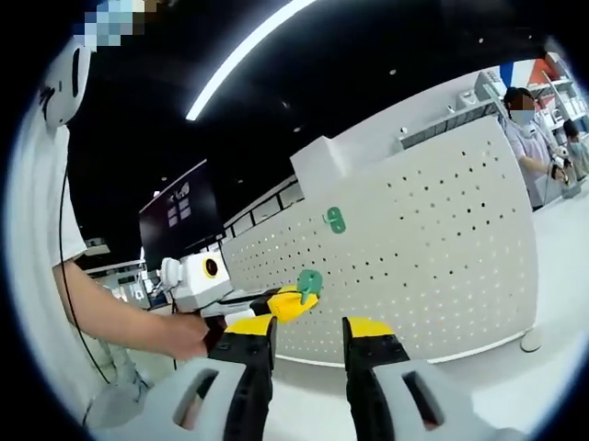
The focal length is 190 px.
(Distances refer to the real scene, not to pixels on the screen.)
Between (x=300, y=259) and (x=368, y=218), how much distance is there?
0.160 meters

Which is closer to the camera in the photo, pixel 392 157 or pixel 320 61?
pixel 392 157

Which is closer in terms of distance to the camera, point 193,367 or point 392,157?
point 193,367

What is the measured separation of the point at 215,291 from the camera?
0.697ft

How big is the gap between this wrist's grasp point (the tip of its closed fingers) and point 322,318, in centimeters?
27.5

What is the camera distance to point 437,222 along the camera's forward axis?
0.232 metres

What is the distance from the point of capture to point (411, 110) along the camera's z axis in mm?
2126

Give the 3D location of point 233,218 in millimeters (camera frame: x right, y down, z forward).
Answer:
(-1991, -210, 5111)

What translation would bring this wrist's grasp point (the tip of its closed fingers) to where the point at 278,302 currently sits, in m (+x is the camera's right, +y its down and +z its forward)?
(-0.038, 0.020, 0.052)

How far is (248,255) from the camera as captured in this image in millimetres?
474

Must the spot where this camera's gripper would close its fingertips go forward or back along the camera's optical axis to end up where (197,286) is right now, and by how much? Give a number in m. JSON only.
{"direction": "forward", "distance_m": 0.063}

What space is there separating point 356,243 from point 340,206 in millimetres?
67

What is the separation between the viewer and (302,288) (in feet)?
0.629

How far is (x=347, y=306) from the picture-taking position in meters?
0.332

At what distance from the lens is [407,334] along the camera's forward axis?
0.267m

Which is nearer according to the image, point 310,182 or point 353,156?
point 353,156

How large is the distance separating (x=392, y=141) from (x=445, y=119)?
91.9 cm

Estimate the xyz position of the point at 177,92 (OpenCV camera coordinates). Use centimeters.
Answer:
(-130.3, -135.7, 129.5)

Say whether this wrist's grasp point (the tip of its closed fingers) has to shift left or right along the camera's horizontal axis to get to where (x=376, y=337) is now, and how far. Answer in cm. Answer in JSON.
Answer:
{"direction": "right", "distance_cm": 2.1}

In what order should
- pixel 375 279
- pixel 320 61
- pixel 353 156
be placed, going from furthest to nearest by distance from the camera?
1. pixel 353 156
2. pixel 320 61
3. pixel 375 279

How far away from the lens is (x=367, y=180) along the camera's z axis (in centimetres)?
28.7

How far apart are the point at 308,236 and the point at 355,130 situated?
2.888 meters

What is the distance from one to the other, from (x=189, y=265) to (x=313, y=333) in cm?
31.0

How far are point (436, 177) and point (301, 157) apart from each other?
10.065 ft

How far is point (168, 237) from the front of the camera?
747mm

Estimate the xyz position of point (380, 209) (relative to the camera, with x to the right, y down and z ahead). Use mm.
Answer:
(114, -26, 281)

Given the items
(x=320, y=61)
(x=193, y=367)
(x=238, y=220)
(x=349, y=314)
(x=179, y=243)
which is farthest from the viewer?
(x=238, y=220)
